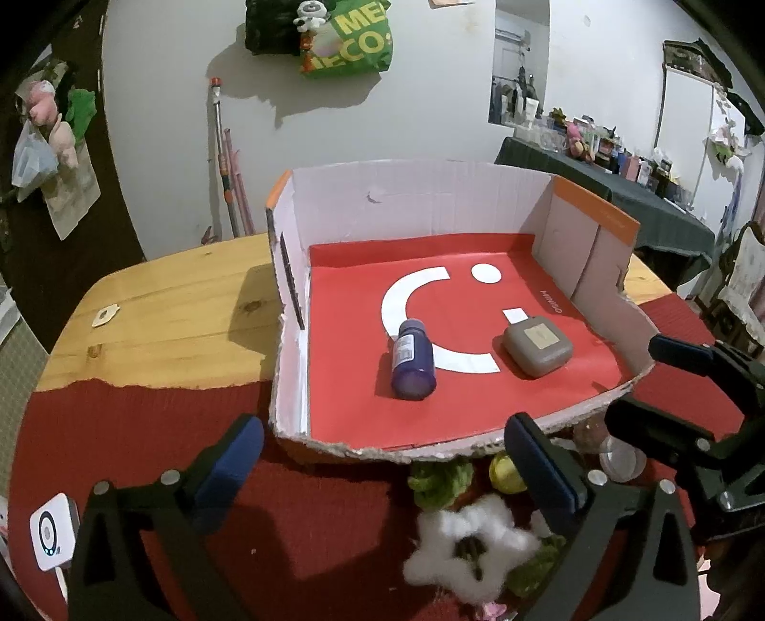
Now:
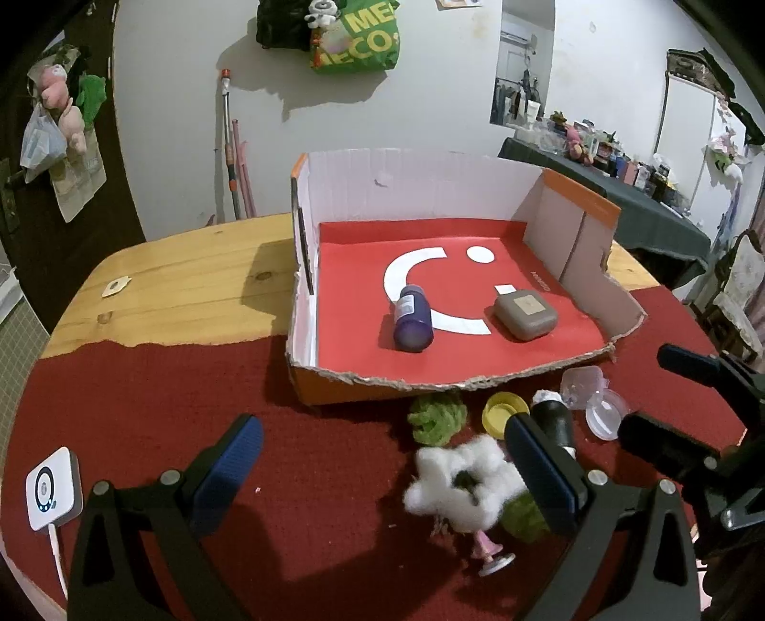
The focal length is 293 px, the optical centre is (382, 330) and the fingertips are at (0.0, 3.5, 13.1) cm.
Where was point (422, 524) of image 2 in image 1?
[423, 591]
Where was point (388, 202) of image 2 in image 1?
[383, 219]
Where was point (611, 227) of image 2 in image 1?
[629, 243]
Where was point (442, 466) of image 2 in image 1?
[445, 533]
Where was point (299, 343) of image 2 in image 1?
[284, 403]
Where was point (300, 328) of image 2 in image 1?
[286, 383]
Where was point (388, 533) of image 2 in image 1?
[389, 597]
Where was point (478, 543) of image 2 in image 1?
[481, 609]
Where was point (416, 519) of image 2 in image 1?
[417, 587]
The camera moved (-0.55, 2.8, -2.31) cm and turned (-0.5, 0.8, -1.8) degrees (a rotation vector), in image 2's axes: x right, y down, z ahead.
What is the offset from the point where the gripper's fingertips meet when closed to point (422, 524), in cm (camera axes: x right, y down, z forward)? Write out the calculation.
Match in image 1: (423, 591)
Lens distortion: too large to triangulate
Estimated depth ≈ 13.0 cm
Right of the camera ≈ 2.1 cm
Down from the camera ≈ 10.4 cm
Offset = (right, down, depth) - fingertips = (2.1, 10.4, 13.0) - (0.0, 3.5, 13.1) = (2.1, 6.9, -0.1) cm
Between the fingers? no
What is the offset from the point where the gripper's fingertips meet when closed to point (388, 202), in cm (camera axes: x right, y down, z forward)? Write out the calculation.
Match in image 1: (383, 219)
Lens distortion: too large to triangulate
Estimated depth ≈ 29.4 cm
Right of the camera ≈ 0.7 cm
Down from the camera ≈ -13.8 cm
Offset = (right, down, depth) - fingertips = (0.7, -13.8, 29.4) - (0.0, 3.5, 13.1) = (0.7, -17.3, 16.3) cm
Between the fingers? no
